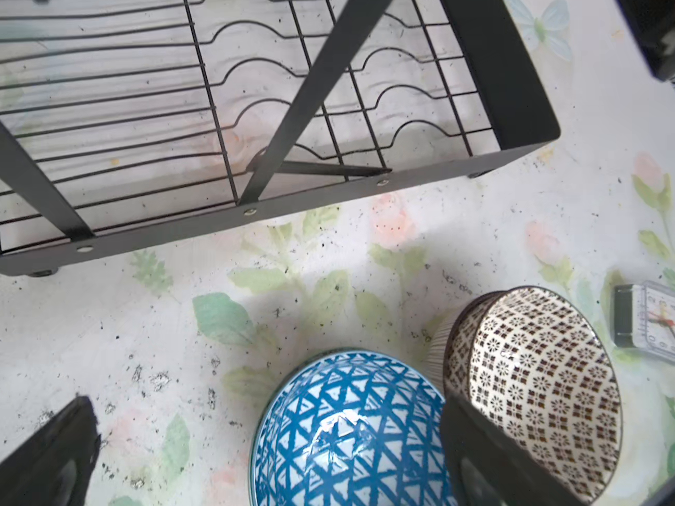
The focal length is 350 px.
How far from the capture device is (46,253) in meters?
0.160

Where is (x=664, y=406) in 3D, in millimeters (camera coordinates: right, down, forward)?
(289, 127, 400)

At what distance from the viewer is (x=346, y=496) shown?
23.9 cm

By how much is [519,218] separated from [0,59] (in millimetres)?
457

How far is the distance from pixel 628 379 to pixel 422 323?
212mm

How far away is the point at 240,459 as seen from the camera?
0.789 feet

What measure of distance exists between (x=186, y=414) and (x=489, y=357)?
225mm

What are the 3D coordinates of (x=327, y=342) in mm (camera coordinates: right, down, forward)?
(-11, 63, 277)

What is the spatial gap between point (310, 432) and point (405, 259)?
0.150 meters

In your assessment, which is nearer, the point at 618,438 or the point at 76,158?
the point at 76,158

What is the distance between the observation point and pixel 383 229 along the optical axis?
1.029 feet

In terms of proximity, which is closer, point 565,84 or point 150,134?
point 150,134

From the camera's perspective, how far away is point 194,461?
228 millimetres

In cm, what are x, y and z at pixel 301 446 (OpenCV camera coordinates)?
(-2.6, 11.5, 23.7)

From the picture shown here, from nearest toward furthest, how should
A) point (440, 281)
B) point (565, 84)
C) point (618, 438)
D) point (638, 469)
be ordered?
point (618, 438) < point (440, 281) < point (638, 469) < point (565, 84)

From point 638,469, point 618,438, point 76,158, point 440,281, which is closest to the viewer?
point 76,158

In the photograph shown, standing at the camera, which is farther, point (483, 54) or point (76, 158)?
point (483, 54)

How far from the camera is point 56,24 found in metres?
0.220

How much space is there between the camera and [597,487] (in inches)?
9.90

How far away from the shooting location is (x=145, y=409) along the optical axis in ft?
0.721

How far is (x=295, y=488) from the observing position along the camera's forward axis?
0.744 feet

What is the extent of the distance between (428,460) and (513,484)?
0.165 metres

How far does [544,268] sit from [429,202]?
126 millimetres
